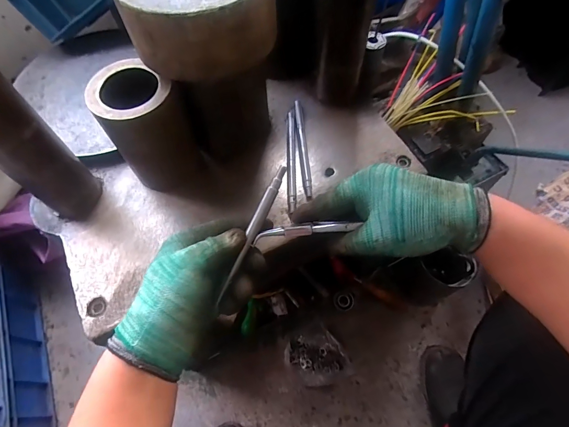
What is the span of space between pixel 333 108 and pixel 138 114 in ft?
0.941

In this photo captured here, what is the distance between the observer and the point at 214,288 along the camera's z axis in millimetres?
305

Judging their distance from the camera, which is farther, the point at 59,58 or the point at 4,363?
the point at 4,363

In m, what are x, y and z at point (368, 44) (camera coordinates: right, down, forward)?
(0.117, -0.234, 0.473)

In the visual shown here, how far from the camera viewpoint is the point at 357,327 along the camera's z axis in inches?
30.89

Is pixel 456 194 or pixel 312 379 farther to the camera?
pixel 312 379

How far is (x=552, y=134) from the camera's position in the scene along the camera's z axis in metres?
1.133

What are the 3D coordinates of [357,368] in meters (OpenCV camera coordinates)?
(0.161, 0.341, 0.752)

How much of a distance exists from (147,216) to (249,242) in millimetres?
188

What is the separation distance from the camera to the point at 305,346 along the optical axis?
75.2cm

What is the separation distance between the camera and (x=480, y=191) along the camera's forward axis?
284 mm

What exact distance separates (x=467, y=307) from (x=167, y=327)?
762mm

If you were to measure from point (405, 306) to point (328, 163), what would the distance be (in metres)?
0.500

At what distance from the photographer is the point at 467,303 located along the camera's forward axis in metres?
0.804

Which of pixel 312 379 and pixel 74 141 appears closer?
pixel 74 141

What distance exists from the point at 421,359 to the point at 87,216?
2.363ft

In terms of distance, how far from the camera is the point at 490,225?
0.267 m

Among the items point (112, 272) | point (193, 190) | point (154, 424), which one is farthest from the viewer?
point (193, 190)

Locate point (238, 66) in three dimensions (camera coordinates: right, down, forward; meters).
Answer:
(-0.045, -0.141, 0.329)

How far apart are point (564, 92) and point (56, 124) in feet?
4.777

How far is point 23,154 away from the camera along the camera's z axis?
1.127ft

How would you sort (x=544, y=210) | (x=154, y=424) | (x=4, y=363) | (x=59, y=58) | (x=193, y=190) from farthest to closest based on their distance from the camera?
(x=544, y=210) > (x=4, y=363) > (x=59, y=58) > (x=193, y=190) > (x=154, y=424)

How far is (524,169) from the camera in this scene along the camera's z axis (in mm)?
1040
